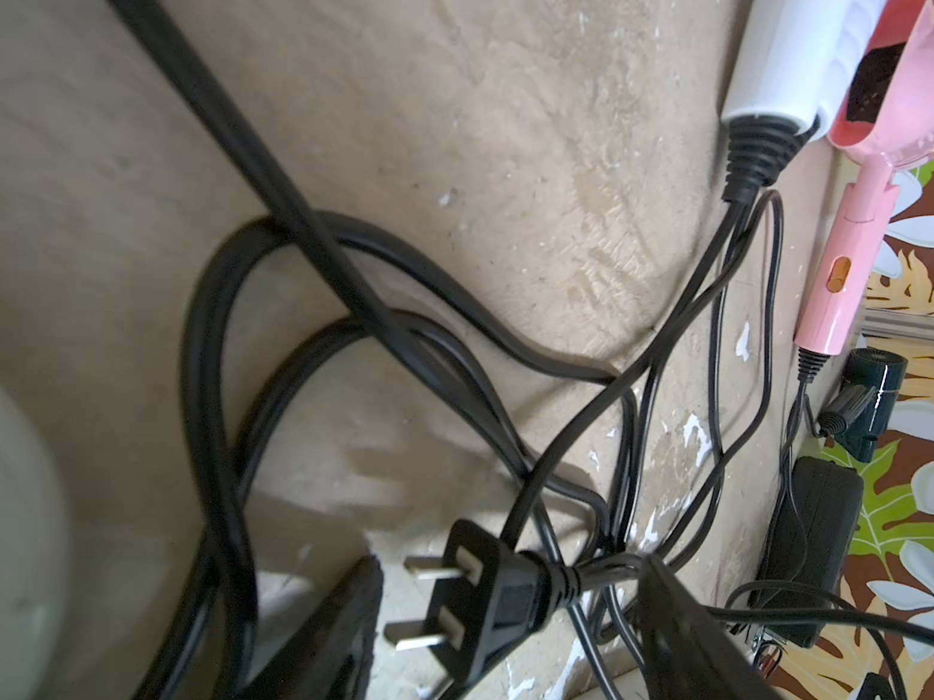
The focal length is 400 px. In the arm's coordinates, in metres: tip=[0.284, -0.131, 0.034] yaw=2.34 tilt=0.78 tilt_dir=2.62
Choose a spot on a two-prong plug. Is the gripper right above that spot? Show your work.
Two-prong plug: at (483, 600)
Spot straight below the gripper: (514, 581)
Gap right in the picture: about -0.011 m
Gap up in the picture: about 0.004 m
Picture right, in the arm's axes = (cos(yaw), sin(yaw)) = (cos(2.34), sin(2.34)) = (-0.696, 0.718)
Picture up, in the arm's axes = (-sin(yaw), cos(yaw)) = (-0.718, -0.696)
Move = gap right * picture right + gap up * picture up = -0.011 * (-0.696, 0.718) + 0.004 * (-0.718, -0.696) = (0.005, -0.011) m
Target = tip + move = (0.284, -0.131) + (0.005, -0.011) = (0.289, -0.142) m
Length of the move = sqrt(0.005^2 + (-0.011)^2) = 0.012 m
Lined up (within 0.02 m)? 0.012 < 0.02, so yes
